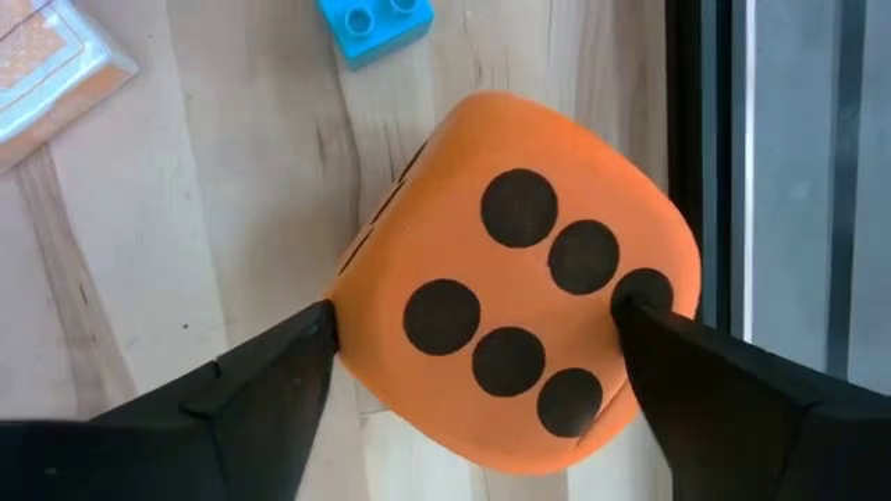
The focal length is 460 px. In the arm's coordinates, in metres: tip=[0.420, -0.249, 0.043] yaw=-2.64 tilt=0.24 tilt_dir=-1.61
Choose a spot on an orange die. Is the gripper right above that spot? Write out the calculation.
Orange die: pixel (518, 287)
Where the gripper would land: (486, 325)
Offset right in the image ≈ 0.004 m
Offset up in the image ≈ 0.011 m
Image right, in the arm's axes = (cos(yaw), sin(yaw)) = (cos(-2.64), sin(-2.64)) = (-0.877, -0.481)
Image up, in the arm's axes = (-sin(yaw), cos(yaw)) = (0.481, -0.877)
Move = offset right · image right + offset up · image up = 0.004 · (-0.877, -0.481) + 0.011 · (0.481, -0.877) = (0.002, -0.012) m
Goal = tip + move = (0.420, -0.249) + (0.002, -0.012) = (0.422, -0.261) m
Length of the move = √(0.002² + (-0.012)²) = 0.012 m
Lined up (within 0.02 m)? 0.012 < 0.02, so yes
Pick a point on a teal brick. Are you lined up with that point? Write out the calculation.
Teal brick: pixel (377, 24)
Where the gripper would land: (486, 325)
Offset right in the image ≈ -0.025 m
Offset up in the image ≈ 0.077 m
Image right, in the arm's axes = (cos(yaw), sin(yaw)) = (cos(-2.64), sin(-2.64)) = (-0.877, -0.481)
Image up, in the arm's axes = (-sin(yaw), cos(yaw)) = (0.481, -0.877)
Move = offset right · image right + offset up · image up = -0.025 · (-0.877, -0.481) + 0.077 · (0.481, -0.877) = (0.059, -0.056) m
Goal = tip + move = (0.420, -0.249) + (0.059, -0.056) = (0.479, -0.305) m
Length of the move = √(0.059² + (-0.056)²) = 0.081 m
Lined up (within 0.02 m)? 0.081 ≥ 0.02, so no
